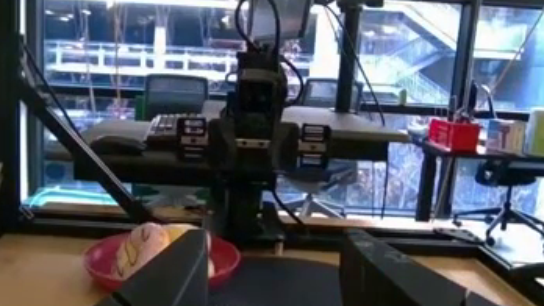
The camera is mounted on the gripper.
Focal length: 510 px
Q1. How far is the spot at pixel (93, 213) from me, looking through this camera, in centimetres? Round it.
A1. 79

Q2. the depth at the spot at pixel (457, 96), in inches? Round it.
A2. 144

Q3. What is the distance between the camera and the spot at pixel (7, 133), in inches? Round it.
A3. 27

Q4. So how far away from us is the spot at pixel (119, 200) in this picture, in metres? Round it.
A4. 0.75

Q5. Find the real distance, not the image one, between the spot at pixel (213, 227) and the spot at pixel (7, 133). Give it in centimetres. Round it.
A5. 33

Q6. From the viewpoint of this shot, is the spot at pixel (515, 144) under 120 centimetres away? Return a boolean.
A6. False

